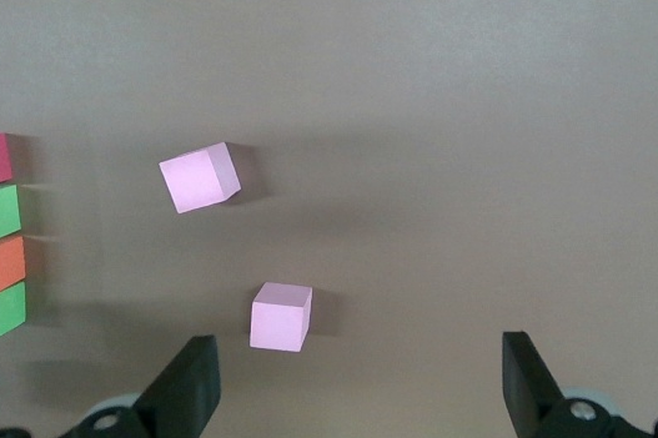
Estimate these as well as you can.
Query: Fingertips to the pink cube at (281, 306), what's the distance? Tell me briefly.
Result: Distance is 447 millimeters.
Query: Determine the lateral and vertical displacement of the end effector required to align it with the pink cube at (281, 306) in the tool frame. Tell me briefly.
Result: Move 120 millimeters left and 158 millimeters down.
